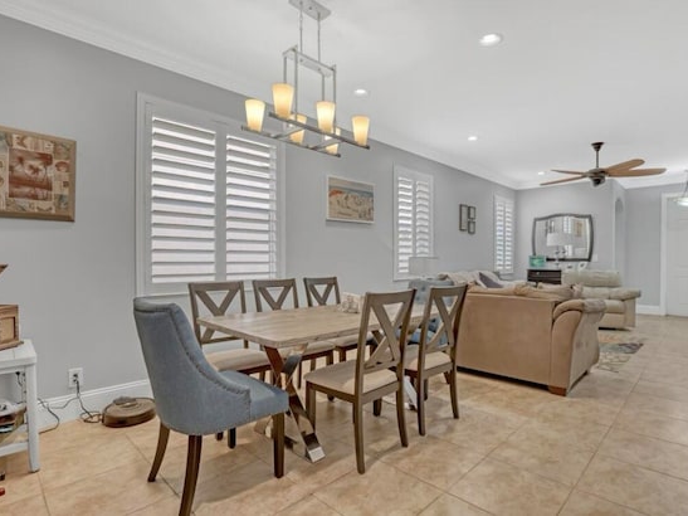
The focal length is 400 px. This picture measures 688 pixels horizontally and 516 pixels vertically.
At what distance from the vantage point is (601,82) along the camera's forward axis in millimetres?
3535

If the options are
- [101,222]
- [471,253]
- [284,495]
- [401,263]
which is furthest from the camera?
[471,253]

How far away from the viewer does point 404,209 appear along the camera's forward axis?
5.42 meters

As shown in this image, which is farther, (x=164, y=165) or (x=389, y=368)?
(x=164, y=165)

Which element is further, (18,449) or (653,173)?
(653,173)

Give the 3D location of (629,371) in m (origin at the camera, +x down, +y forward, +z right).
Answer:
(1.14, 3.94, 2.85)

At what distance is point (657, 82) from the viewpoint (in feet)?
11.5

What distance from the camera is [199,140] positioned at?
11.0 ft

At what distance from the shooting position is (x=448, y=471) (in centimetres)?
216

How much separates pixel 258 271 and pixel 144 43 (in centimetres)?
198

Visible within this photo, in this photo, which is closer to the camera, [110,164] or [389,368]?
[389,368]

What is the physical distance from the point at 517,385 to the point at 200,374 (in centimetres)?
292

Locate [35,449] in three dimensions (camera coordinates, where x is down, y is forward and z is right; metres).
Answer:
(1.02, 2.21, -1.64)

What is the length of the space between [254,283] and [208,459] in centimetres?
133

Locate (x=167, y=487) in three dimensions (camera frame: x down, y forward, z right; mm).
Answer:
(1140, 2036, -871)

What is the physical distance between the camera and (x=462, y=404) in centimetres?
312

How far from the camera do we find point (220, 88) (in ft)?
11.6

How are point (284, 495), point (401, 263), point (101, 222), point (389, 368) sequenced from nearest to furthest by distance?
1. point (284, 495)
2. point (389, 368)
3. point (101, 222)
4. point (401, 263)

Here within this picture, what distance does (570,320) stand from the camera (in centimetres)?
325

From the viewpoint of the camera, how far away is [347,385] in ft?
7.38

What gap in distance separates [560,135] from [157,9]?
4.71 meters

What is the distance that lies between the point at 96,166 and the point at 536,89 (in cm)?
377

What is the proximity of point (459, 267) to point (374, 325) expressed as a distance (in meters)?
4.58
